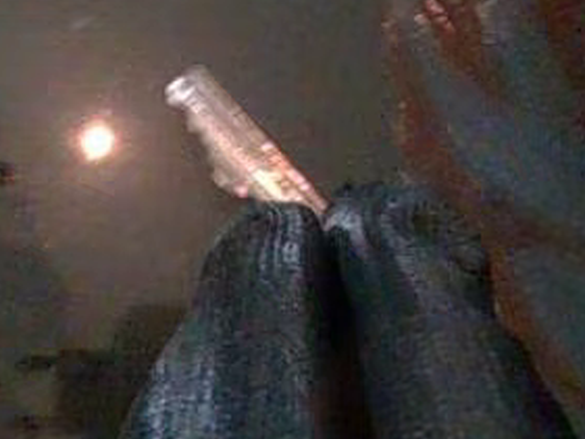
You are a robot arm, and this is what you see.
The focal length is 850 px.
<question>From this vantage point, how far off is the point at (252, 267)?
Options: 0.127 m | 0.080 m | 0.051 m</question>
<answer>0.080 m</answer>
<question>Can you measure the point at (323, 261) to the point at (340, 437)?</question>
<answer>0.024 m</answer>
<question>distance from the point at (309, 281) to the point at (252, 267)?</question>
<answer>0.005 m</answer>
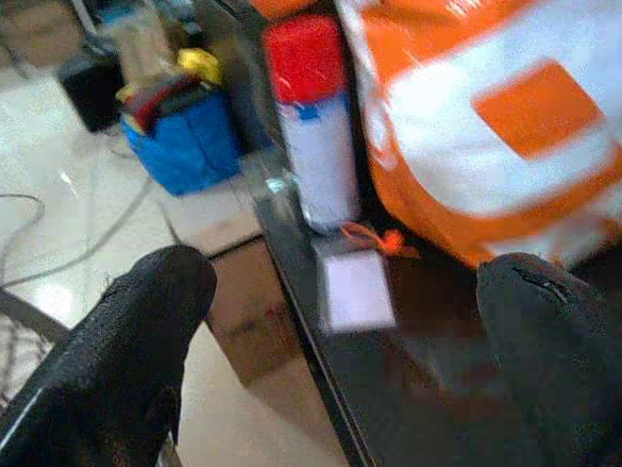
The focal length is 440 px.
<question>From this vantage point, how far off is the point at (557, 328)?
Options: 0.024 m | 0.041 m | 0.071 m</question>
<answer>0.071 m</answer>
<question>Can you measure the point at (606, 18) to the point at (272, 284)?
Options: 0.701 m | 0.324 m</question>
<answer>0.701 m</answer>
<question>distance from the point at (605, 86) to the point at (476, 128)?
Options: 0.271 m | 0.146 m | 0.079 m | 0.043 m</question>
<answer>0.079 m</answer>
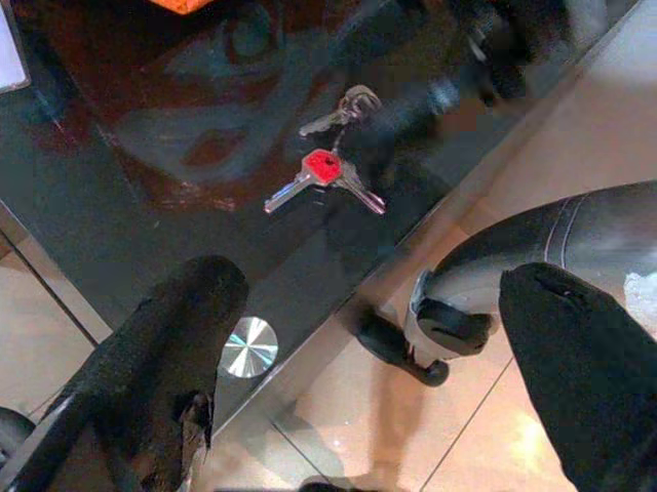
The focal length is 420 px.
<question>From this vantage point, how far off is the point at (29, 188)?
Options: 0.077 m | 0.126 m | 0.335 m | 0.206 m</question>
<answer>0.206 m</answer>
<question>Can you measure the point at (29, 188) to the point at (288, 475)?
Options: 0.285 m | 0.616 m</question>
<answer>0.616 m</answer>
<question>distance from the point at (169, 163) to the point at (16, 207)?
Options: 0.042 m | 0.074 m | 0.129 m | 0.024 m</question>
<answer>0.074 m</answer>
